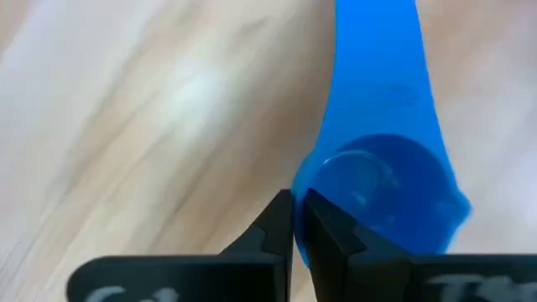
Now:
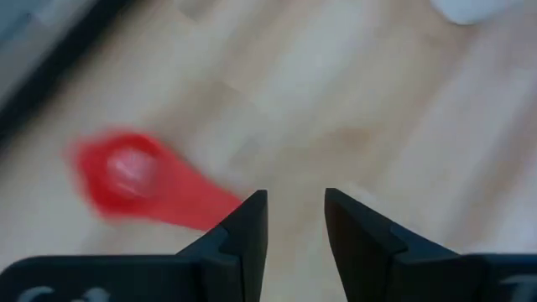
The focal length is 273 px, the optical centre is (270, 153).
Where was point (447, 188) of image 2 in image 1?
out of view
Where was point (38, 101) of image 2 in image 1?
out of view
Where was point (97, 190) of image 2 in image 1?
out of view
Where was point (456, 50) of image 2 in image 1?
out of view
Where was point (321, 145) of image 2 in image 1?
out of view
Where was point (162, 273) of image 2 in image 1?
on the gripper
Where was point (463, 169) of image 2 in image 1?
out of view
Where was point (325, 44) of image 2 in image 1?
out of view
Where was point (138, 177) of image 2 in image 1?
out of view
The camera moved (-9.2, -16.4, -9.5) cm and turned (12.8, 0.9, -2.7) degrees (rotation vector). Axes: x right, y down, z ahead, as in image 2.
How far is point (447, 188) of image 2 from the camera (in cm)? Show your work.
Match in image 1: out of view, so can't triangulate
Depth by eye ≈ 24.1 cm
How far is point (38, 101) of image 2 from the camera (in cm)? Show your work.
Match in image 1: out of view, so can't triangulate
Depth by eye ≈ 21.8 cm
